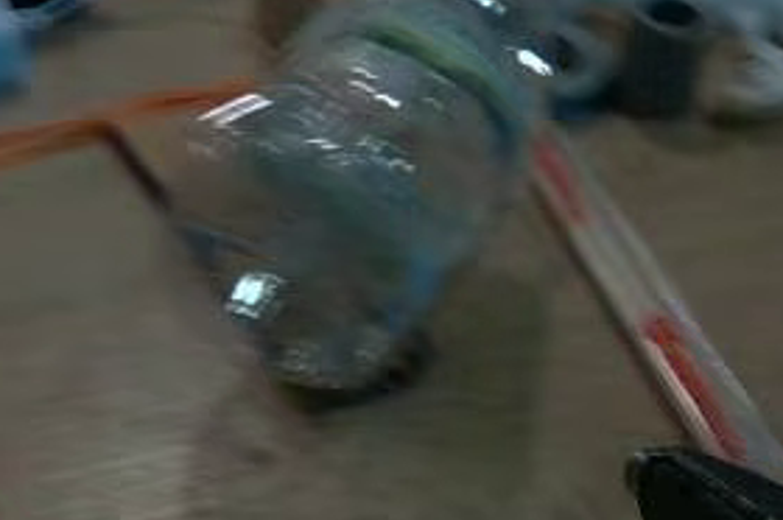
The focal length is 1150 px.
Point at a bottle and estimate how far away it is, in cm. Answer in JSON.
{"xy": [336, 191], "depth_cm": 24.4}
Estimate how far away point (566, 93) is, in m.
0.36
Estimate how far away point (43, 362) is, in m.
0.28
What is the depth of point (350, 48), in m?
0.25
